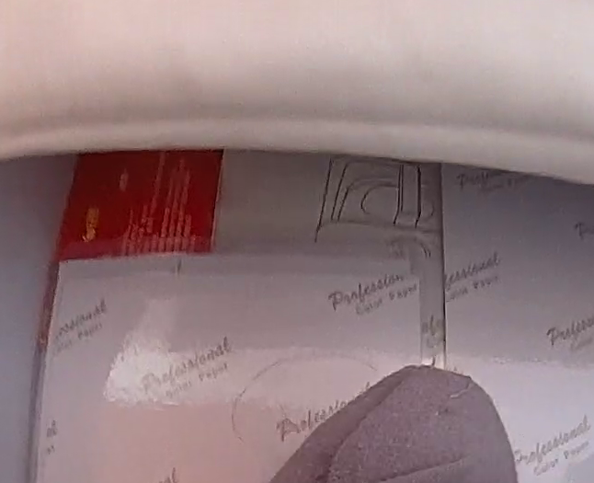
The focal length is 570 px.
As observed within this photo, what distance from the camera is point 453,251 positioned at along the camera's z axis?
0.615 feet

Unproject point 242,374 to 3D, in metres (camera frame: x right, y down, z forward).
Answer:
(-0.017, 0.041, 0.173)

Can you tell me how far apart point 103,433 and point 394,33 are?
144 mm

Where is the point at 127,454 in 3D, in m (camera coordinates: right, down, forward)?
(-0.055, 0.064, 0.166)

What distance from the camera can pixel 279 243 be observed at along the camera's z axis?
0.192m

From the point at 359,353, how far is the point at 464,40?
0.107 metres

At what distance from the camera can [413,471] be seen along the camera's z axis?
0.094 m

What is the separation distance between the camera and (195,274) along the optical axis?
0.621 feet

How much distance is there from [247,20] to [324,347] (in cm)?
10.8

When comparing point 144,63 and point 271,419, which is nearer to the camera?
point 144,63

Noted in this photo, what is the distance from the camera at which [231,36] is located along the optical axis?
9.8 cm

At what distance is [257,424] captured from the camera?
166 millimetres

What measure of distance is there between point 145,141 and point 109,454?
105 mm

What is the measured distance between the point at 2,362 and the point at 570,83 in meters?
0.176

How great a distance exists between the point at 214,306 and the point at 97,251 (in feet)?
0.166

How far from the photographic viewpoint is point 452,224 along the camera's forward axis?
19.2cm

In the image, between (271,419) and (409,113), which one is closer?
(409,113)

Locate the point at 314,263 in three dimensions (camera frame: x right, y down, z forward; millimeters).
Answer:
(6, 7, 188)

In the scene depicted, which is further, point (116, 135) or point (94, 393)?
point (94, 393)

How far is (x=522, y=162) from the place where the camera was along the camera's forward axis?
4.37 inches

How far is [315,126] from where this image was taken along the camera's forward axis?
108 millimetres
